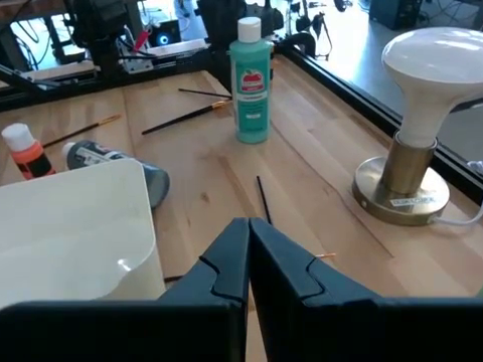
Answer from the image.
If this photo were flipped vertically, top to bottom, would the small orange bottle at (30, 160) be on the right or left side of the teal bottle at (250, 48)?
left

If the photo were cut vertically halfway between the small orange bottle at (30, 160) and the teal bottle at (250, 48), would the teal bottle at (250, 48) be on the left or right piece?
right

If a level laser beam moves downward across the image from its top, which of the small orange bottle at (30, 160) or the teal bottle at (250, 48) does it cross first?
the teal bottle

